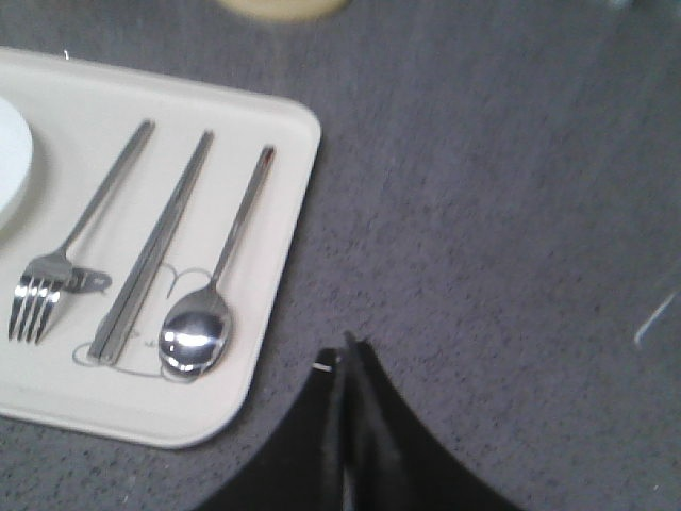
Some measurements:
Operator: Please tell me the depth of pixel (345, 124) as seen from the camera.
Robot: about 43.1 cm
Operator: Which one is farther, camera-wise: pixel (387, 408) or pixel (503, 444)?
Robot: pixel (503, 444)
Operator: What depth does the camera see pixel (660, 405) at?
Robot: about 29.6 cm
Operator: Give me the depth of pixel (474, 494).
Robot: about 6.3 cm
Operator: What depth does the camera see pixel (399, 309) at?
Robot: about 32.0 cm
Operator: is pixel (433, 323) closer than 40 cm to the camera
Return a boolean.
Robot: true
